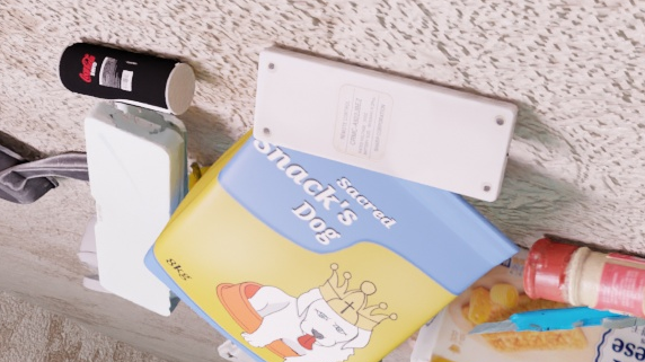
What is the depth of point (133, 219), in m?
0.72
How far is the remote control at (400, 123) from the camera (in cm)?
53.1
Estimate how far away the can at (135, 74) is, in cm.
62.1
